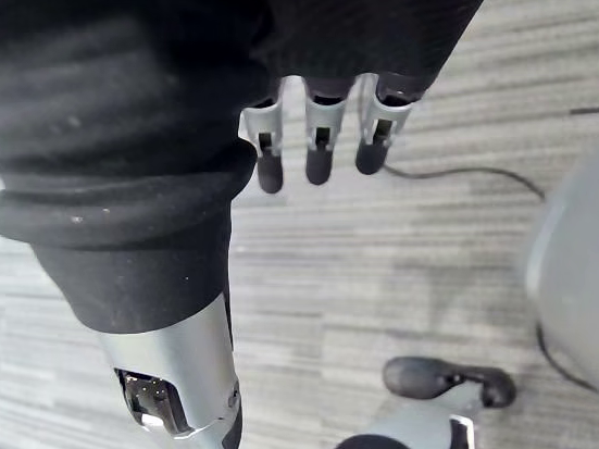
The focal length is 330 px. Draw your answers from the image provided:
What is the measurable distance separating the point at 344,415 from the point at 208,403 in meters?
0.56

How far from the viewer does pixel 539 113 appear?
0.51m

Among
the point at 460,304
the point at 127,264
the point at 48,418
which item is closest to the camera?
the point at 127,264

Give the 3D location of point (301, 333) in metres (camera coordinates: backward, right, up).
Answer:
(-0.582, 0.004, -0.196)

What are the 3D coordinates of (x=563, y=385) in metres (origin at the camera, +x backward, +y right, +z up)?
(-0.454, 0.384, -0.234)

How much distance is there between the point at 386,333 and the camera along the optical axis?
536 millimetres

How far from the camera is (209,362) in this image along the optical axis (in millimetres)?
72

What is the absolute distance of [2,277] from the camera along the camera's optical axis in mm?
868

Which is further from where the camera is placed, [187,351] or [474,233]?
[474,233]

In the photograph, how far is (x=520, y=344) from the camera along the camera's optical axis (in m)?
0.48

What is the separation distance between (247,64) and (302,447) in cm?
65.0

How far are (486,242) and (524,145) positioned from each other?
0.17m

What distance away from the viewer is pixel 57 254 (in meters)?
0.06

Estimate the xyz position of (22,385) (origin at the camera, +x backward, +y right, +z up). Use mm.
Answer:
(-789, -667, -388)

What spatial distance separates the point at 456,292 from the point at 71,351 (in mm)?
831

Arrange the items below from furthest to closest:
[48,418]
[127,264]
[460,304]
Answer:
[48,418] > [460,304] > [127,264]

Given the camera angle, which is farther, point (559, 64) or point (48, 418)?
point (48, 418)

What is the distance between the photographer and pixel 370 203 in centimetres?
57.3

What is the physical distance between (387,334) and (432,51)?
518mm

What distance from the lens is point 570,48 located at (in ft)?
1.68

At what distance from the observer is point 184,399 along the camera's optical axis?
6.9 cm

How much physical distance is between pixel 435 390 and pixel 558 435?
176 millimetres

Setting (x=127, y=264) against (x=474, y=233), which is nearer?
(x=127, y=264)
